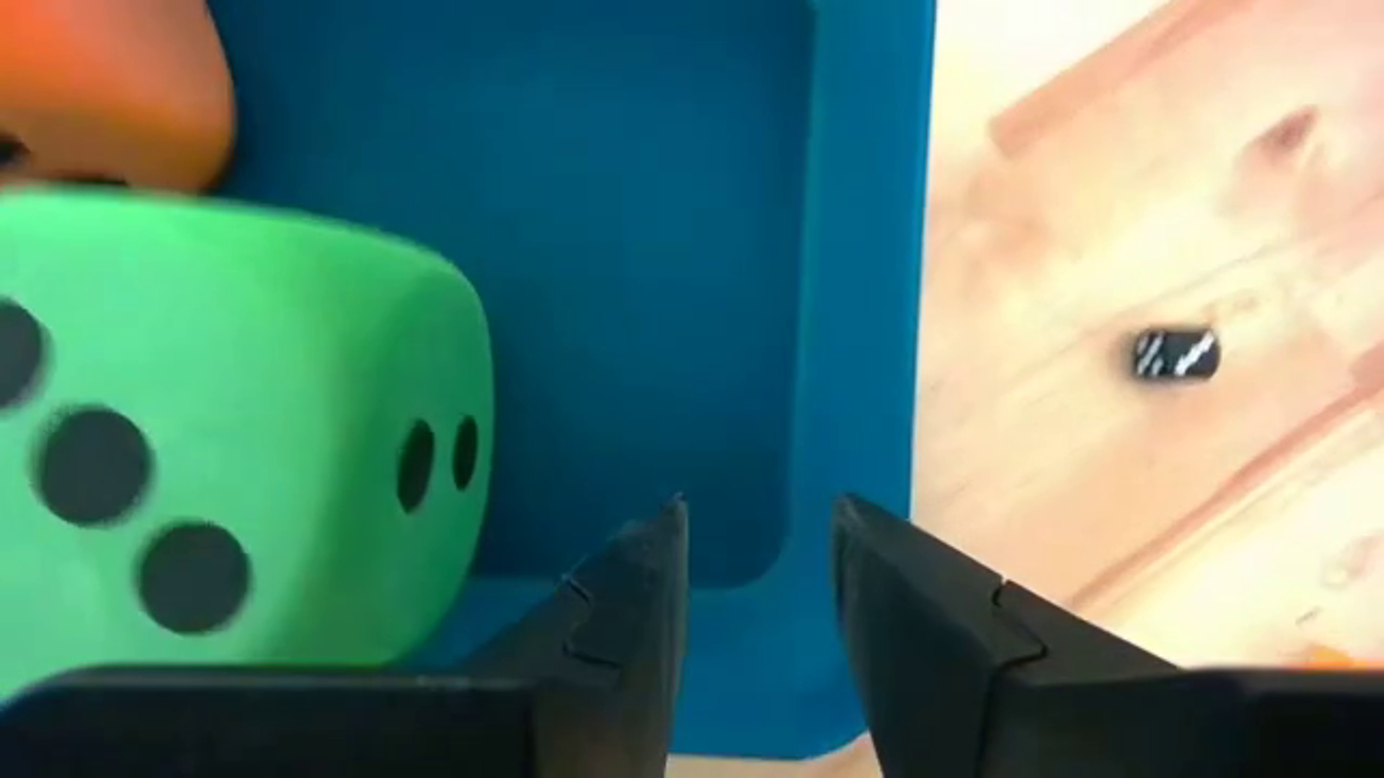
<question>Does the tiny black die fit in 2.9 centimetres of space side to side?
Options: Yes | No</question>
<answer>Yes</answer>
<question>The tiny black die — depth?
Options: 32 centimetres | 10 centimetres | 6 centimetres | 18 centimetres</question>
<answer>18 centimetres</answer>
